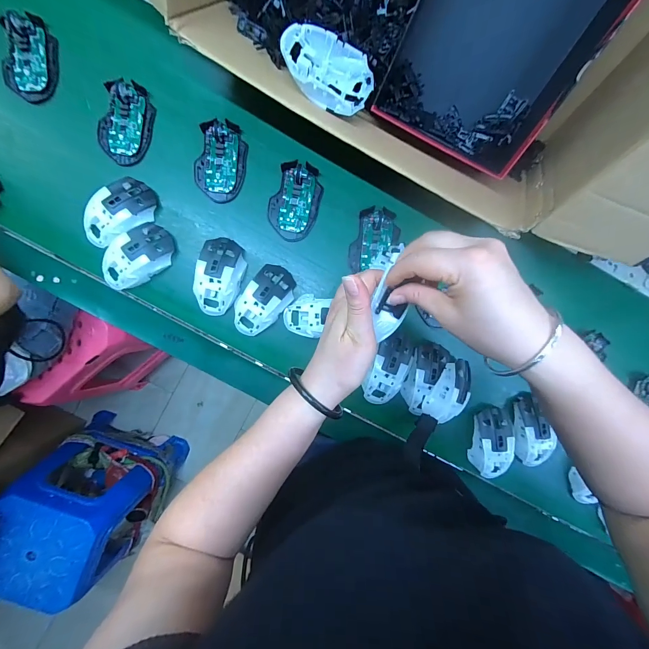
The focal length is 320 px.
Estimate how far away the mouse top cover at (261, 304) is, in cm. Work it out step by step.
Opposite edges: (287, 270), (238, 331)
Physical size ≈ 12.0 cm
Size in the image = sqrt((287 - 238)^2 + (331 - 270)^2) = 78 px
Distance = focal length * physical size / size in the image = 320 * 12.0 / 78 = 49.2 cm
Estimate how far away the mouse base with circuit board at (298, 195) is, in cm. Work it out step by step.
Opposite edges: (308, 161), (282, 238)
Physical size ≈ 12.4 cm
Size in the image = sqrt((308 - 282)^2 + (238 - 161)^2) = 81 px
Distance = focal length * physical size / size in the image = 320 * 12.4 / 81 = 49.0 cm
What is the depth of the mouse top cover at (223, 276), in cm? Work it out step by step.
Opposite edges: (229, 239), (206, 314)
Physical size ≈ 12.0 cm
Size in the image = sqrt((229 - 206)^2 + (314 - 239)^2) = 78 px
Distance = focal length * physical size / size in the image = 320 * 12.0 / 78 = 49.2 cm
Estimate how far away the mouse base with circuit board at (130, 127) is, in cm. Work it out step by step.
Opposite edges: (132, 80), (120, 166)
Physical size ≈ 12.8 cm
Size in the image = sqrt((132 - 120)^2 + (166 - 80)^2) = 87 px
Distance = focal length * physical size / size in the image = 320 * 12.8 / 87 = 47.1 cm
